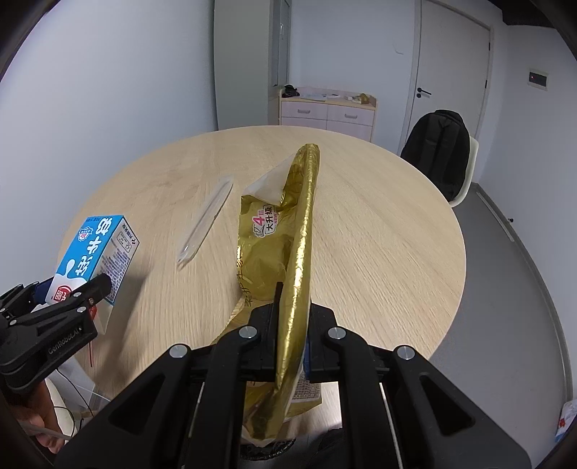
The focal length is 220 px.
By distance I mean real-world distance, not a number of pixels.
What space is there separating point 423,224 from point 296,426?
0.32m

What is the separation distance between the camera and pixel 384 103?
1781 millimetres

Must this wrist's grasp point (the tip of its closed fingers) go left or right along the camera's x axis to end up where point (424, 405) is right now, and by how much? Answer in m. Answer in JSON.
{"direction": "right", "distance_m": 0.034}

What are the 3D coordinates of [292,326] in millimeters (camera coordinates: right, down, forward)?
(-1, 34, 78)

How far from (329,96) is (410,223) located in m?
1.81

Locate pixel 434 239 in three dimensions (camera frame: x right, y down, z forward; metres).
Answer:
(0.208, 0.005, 0.283)

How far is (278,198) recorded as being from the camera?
14.9 cm

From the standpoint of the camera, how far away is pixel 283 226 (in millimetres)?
143

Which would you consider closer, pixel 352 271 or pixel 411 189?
pixel 352 271

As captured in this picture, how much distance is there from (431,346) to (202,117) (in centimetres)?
160.7

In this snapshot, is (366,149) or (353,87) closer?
(366,149)

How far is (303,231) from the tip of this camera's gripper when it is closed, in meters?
0.05

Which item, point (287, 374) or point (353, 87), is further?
point (353, 87)

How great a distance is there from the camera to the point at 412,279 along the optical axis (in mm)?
230

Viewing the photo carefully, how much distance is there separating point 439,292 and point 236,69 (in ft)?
5.00

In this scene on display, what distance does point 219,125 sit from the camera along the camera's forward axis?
136.8 cm

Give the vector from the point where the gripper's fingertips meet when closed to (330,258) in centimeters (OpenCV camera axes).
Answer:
(4.1, -1.0, 12.6)

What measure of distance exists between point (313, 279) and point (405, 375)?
181mm

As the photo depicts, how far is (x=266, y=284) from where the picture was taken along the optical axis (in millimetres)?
138

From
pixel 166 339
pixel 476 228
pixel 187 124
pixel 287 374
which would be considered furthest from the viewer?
pixel 476 228

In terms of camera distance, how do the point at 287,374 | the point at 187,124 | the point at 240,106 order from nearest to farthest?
the point at 287,374 → the point at 187,124 → the point at 240,106

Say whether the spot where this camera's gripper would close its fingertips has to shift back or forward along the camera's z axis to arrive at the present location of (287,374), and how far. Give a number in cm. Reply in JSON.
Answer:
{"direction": "back", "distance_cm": 6.1}

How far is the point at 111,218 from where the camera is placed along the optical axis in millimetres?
159

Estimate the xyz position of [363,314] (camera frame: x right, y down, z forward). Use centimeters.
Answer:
(6.8, 7.7, 19.9)

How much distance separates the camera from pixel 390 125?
1.91 m

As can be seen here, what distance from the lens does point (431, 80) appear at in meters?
1.48

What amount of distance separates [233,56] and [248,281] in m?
1.50
